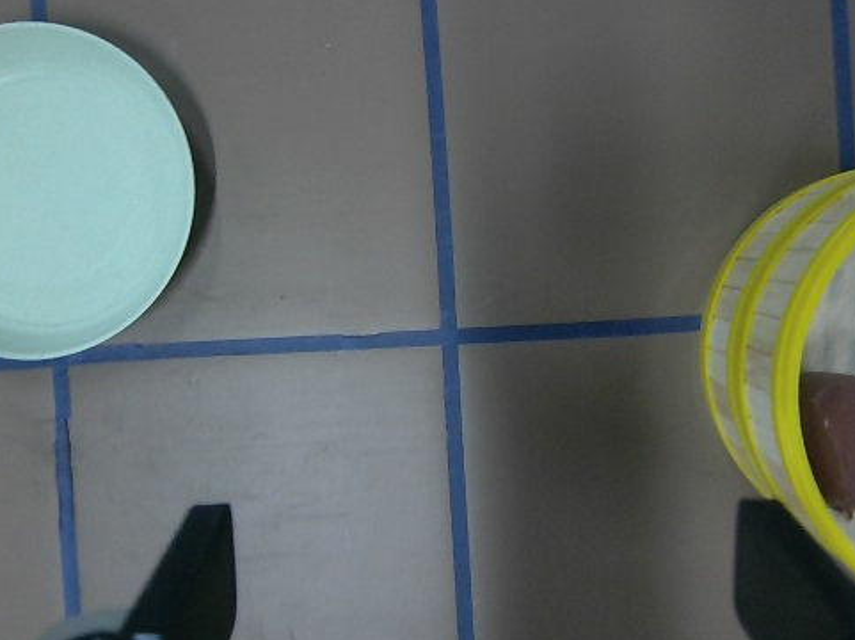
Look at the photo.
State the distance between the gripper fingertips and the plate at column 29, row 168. roughly 43.8 cm
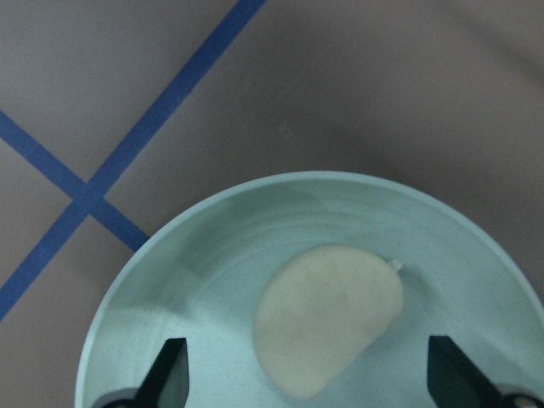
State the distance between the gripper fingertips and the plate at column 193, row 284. roughly 5.6 cm
